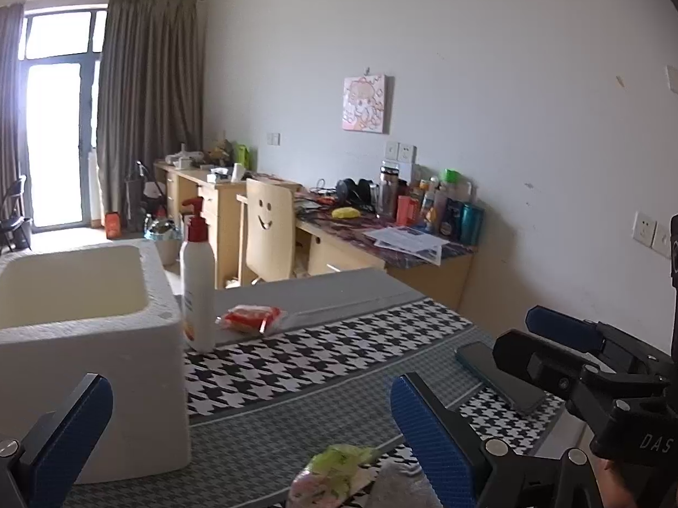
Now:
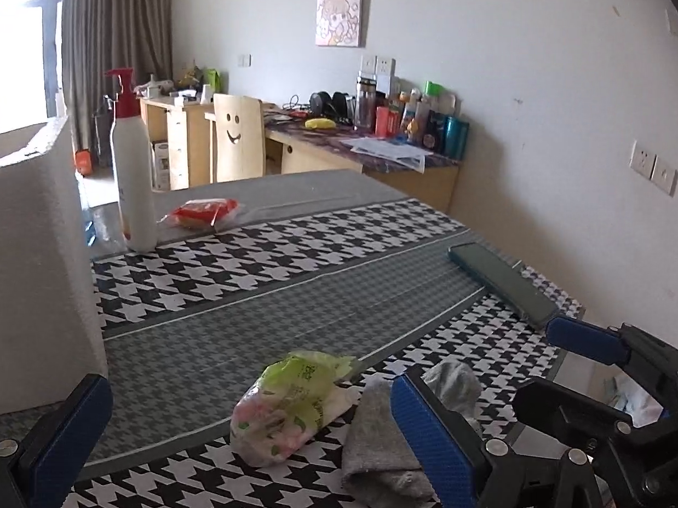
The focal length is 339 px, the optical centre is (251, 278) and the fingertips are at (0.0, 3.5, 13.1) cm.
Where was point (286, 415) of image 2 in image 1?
[326, 488]
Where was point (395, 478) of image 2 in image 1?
out of view
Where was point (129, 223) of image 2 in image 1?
[194, 328]
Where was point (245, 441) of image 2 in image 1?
[298, 505]
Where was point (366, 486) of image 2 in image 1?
out of view
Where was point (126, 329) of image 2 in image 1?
[199, 421]
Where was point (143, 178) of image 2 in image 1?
[210, 294]
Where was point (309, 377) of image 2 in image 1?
[342, 463]
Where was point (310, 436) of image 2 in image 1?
[341, 502]
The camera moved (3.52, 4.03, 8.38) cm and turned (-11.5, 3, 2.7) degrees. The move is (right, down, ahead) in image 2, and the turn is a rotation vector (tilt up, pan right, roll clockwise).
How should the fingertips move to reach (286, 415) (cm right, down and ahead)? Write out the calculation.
Same point in image 1: (326, 488)
Lens distortion: too large to triangulate
Estimated depth ≈ 17.6 cm
Right of the camera ≈ 2.0 cm
Down from the camera ≈ 7.6 cm
From the fingertips = (right, down, depth) - fingertips = (2.0, 7.6, 17.6) - (0.0, 3.5, 13.1) = (2.0, 4.1, 4.5) cm
Would closing now pinch that exact spot? no
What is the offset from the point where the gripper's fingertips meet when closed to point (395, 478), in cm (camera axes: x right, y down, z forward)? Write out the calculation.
Same point in image 1: out of view, so can't triangulate
Estimated depth ≈ 14.4 cm
Right of the camera ≈ 7.7 cm
Down from the camera ≈ 10.6 cm
From the fingertips = (right, down, depth) - fingertips = (7.7, 10.6, 14.4) - (0.0, 3.5, 13.1) = (7.7, 7.1, 1.3) cm
Would closing now pinch that exact spot? no
